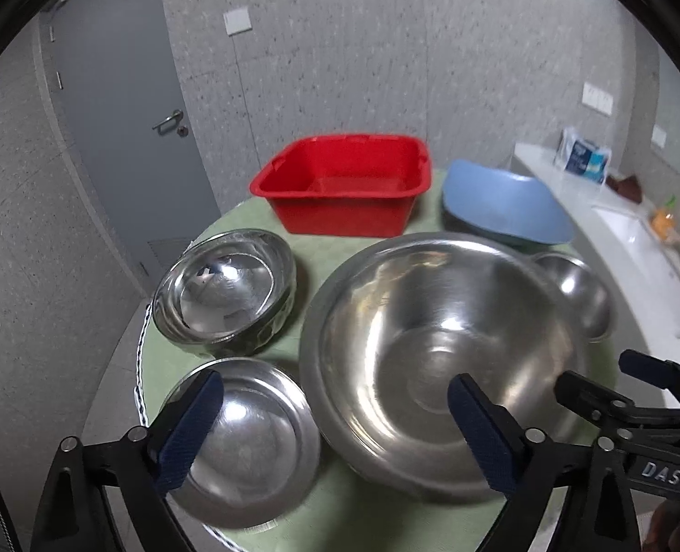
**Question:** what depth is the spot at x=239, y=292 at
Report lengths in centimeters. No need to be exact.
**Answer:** 31

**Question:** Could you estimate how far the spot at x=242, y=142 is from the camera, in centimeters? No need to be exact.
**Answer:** 96

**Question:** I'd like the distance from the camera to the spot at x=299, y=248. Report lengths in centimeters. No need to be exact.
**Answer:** 37

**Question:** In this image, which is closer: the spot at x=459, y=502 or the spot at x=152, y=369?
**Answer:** spot at x=459, y=502

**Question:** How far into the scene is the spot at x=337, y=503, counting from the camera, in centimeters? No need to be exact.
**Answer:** 16

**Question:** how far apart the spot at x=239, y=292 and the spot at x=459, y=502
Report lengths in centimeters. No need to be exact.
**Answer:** 29

